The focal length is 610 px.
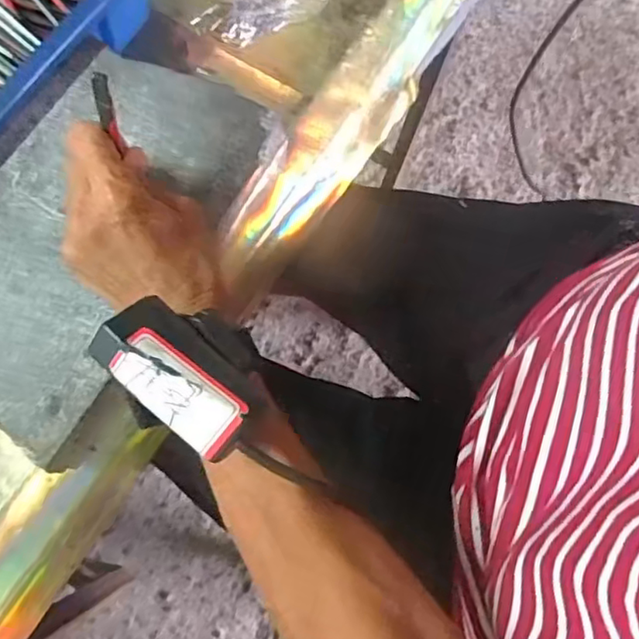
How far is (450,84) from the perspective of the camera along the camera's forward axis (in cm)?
111.3

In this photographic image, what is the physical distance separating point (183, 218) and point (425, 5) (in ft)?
1.06

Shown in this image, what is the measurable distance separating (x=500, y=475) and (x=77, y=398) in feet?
0.75

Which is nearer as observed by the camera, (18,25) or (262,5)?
(18,25)

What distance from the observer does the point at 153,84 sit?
0.38 meters

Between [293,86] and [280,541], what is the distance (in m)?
0.33

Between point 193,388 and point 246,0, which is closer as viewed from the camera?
point 193,388

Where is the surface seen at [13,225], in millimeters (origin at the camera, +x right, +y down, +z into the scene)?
(-182, -56, 350)

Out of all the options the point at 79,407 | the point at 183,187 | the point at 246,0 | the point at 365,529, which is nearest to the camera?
the point at 365,529

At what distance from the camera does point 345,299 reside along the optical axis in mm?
505

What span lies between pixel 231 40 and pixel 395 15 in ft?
0.45

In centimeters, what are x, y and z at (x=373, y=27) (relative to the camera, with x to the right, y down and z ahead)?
(4.2, -23.2, 47.6)

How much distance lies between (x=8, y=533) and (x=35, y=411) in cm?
9.6

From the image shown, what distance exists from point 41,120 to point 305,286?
0.23m

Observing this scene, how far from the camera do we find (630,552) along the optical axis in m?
0.23

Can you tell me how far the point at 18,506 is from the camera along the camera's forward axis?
370 millimetres

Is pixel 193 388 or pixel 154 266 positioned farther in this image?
pixel 154 266

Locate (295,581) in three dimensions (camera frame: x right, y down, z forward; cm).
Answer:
(-1.0, 10.4, 25.1)

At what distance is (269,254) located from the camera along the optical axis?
1.602ft

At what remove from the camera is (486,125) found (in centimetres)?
109.6

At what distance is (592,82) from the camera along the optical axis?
113.1cm

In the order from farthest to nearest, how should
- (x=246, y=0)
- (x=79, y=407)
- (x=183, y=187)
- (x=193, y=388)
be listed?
(x=246, y=0)
(x=183, y=187)
(x=79, y=407)
(x=193, y=388)

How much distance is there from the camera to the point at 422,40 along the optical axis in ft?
1.63
